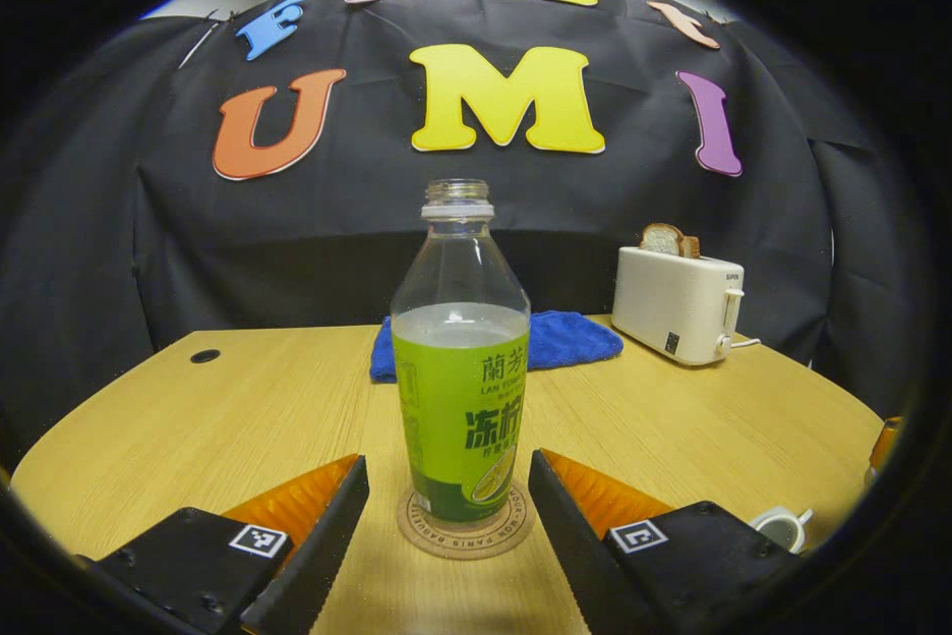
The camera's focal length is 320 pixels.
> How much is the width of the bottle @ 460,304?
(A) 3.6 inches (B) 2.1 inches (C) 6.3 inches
B
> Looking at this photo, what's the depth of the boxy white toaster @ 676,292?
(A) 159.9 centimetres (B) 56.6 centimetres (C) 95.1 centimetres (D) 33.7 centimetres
D
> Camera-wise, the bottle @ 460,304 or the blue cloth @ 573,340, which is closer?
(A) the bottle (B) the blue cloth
A
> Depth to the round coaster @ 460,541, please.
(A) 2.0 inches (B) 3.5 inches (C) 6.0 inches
C
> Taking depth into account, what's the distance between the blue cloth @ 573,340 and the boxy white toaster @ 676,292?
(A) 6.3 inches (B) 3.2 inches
A
